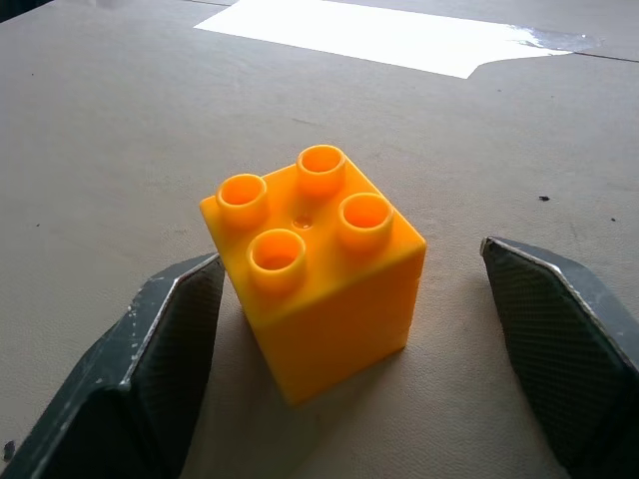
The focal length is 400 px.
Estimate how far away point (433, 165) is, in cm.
14.3
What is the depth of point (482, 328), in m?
0.10
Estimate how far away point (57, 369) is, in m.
0.10
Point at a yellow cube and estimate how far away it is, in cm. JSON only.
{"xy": [315, 274], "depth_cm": 7.0}
